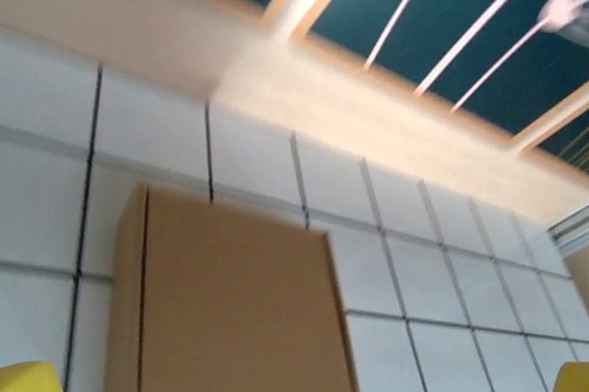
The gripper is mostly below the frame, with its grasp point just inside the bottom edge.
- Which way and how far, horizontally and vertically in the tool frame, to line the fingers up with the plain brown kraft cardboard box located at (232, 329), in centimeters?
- Left 4.2 centimeters; down 12.7 centimeters
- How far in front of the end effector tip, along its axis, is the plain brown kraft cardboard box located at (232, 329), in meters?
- About 0.165 meters
